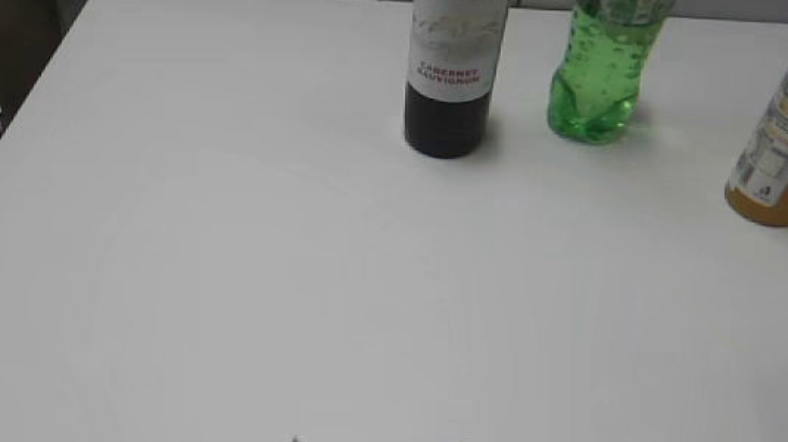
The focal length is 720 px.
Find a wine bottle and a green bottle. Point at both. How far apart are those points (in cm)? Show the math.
Wine bottle: at (454, 56), depth ≈ 46.8 cm
Green bottle: at (609, 56), depth ≈ 49.3 cm
Difference across the image ≈ 10.8 cm
Depth difference = 49.3 - 46.8 = 2.5 cm
Distance = sqrt(difference across the image^2 + depth difference^2) = sqrt(10.8^2 + 2.5^2) = 11.1 cm
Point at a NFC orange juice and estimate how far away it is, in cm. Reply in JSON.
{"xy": [782, 130], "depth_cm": 43.8}
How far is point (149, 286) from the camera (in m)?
0.455
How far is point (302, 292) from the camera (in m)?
0.450
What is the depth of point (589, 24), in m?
0.485
